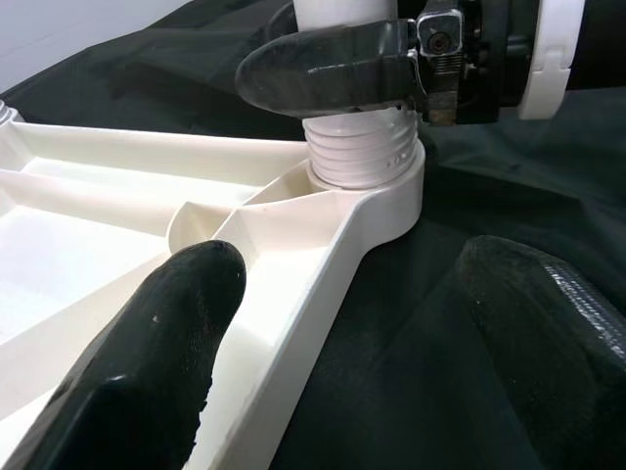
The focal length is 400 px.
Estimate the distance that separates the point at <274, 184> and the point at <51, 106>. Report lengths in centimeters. 35.0 cm.
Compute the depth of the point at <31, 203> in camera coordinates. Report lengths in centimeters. 27.0 cm.
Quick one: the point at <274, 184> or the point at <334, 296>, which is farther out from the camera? The point at <274, 184>.
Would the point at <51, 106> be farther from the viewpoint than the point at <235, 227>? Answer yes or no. Yes.
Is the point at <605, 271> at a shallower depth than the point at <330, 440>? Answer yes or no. No.
